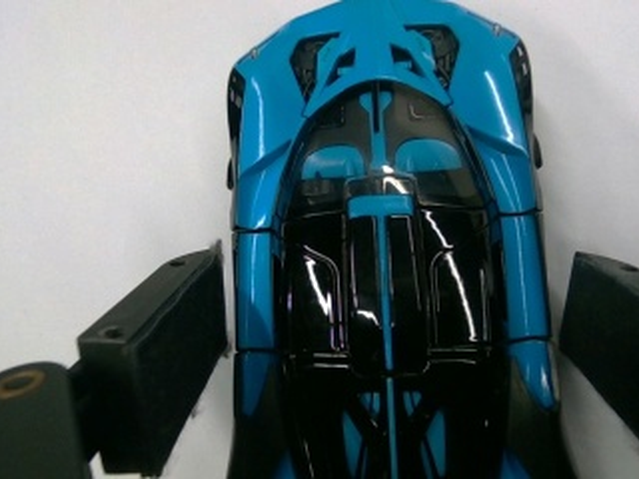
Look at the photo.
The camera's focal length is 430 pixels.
> Does point <322, 138> or point <634, 310> sit farther from the camera?
Point <322, 138> lies farther out.
> Please determine how far apart point <424, 296> and the toy car at <382, 248> are.
About 0.4 inches apart.
> Find the depth of the toy car at <382, 248>.
Close to 2.8 inches.
> Which sits closer to the camera, point <214, 198> or point <424, 296>, in this frame?
I'd say point <424, 296>.
> please estimate depth for point <628, 184>
About 4.0 inches from the camera.
> Check whether the distance from the camera to point <512, 418> is below 5 inches.
Yes
